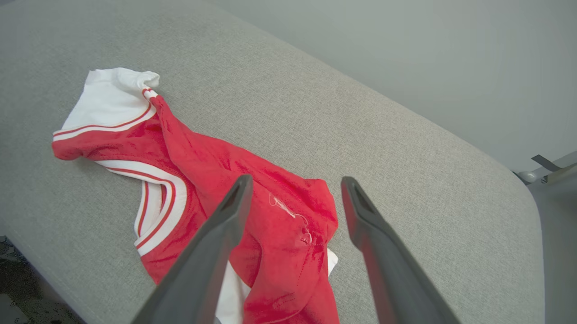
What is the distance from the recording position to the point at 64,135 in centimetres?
24.3

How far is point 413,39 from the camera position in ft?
1.655

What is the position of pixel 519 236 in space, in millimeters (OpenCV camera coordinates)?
(349, 114, 316)

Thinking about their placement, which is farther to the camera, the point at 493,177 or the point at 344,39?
the point at 344,39

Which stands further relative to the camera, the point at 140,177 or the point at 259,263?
the point at 140,177

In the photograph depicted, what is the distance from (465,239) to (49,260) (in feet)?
1.635

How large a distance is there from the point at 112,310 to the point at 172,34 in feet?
1.377

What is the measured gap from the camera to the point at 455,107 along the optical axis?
55.7 centimetres

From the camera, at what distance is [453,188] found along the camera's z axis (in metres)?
0.329

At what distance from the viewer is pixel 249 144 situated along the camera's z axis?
300 millimetres

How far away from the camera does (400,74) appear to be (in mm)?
578

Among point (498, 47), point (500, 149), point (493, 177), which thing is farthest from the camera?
point (500, 149)

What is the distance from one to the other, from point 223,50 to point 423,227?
420 mm

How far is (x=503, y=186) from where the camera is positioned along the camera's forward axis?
0.359 m

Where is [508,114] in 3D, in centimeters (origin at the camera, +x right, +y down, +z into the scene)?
(51.8, -11.0, 49.7)

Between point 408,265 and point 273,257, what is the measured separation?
0.136m

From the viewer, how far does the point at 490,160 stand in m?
0.395

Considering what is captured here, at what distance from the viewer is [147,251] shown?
0.218 metres

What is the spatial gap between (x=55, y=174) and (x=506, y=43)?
772mm

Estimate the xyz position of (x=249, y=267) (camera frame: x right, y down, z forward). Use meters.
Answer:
(-0.034, 0.097, 0.202)

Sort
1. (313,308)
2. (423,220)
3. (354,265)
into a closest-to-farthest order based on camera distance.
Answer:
(313,308), (354,265), (423,220)

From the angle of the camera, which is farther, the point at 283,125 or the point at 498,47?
the point at 498,47

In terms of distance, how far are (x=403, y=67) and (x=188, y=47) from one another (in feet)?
1.662
